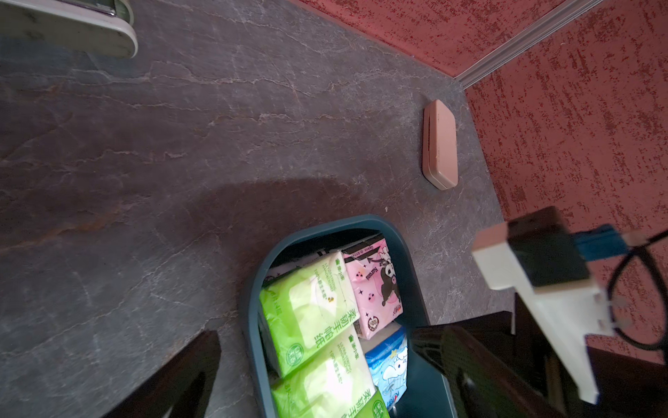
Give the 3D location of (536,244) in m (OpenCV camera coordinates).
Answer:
(0.104, 0.017, 0.119)

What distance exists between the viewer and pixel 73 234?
5.76 inches

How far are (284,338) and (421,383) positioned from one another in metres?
0.162

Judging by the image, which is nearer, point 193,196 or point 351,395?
point 351,395

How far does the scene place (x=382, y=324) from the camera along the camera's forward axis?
20.1cm

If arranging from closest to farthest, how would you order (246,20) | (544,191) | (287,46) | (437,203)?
(246,20) → (287,46) → (437,203) → (544,191)

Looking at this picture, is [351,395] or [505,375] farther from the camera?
[351,395]

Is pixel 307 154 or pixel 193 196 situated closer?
pixel 193 196

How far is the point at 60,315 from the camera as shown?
13.6 cm

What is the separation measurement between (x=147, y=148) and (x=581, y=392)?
320 millimetres

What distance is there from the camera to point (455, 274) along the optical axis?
0.405m

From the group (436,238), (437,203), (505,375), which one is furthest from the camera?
(437,203)

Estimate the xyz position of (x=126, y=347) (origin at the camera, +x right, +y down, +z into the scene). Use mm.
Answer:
(-130, 83, 149)

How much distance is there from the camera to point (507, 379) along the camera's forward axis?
0.066 m

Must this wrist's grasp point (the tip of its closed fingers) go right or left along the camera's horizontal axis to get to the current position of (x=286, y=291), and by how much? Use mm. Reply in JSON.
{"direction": "left", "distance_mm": 30}

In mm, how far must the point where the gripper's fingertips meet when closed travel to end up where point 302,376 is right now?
78

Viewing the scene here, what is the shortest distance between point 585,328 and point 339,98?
1.024 ft

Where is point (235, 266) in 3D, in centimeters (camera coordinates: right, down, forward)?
(-8.1, 4.6, 19.8)

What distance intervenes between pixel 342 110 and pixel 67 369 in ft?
1.089

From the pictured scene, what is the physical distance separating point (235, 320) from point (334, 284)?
85 millimetres

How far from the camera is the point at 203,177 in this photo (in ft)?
0.653

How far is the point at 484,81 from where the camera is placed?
660 millimetres

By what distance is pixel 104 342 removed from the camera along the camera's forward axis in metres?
0.144

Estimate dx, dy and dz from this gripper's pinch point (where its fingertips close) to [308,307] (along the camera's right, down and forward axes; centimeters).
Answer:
(-1.6, 1.4, 6.7)

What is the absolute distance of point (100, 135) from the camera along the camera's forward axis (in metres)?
0.165

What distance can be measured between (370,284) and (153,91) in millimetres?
235

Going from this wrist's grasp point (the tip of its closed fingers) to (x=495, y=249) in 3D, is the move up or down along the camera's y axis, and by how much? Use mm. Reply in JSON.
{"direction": "up", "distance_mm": 29}
